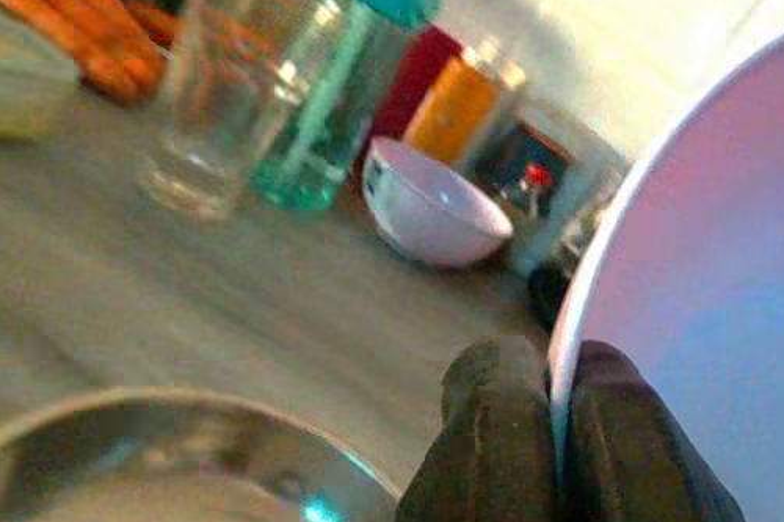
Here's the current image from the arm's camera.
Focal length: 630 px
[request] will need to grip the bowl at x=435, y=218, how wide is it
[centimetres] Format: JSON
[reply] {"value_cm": 12.2}
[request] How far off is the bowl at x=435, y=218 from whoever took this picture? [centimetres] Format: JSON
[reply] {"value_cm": 49.1}
